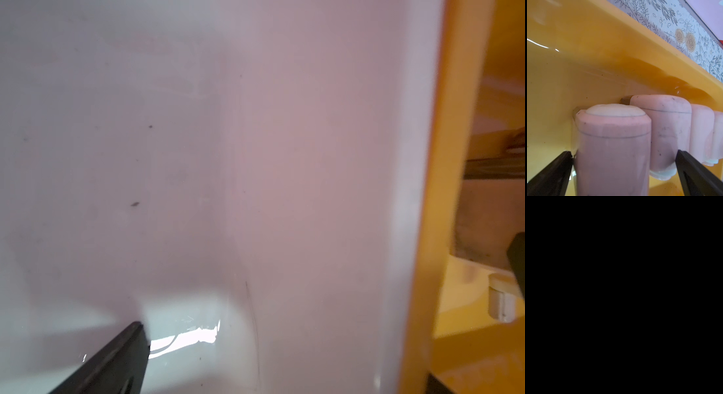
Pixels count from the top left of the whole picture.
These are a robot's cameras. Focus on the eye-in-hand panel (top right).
(1) Tell me which way, left or right, the TCP should go for the orange tray at pixel (536, 76).
Solution: Left
(2) How much more must the gripper move forward for its fingers to be level with the orange tray at pixel (536, 76)?
Solution: ~0.046 meters
(3) Vertical offset of the orange tray at pixel (536, 76) w.r.t. gripper axis, tool frame.
Solution: Up: 0.054 meters
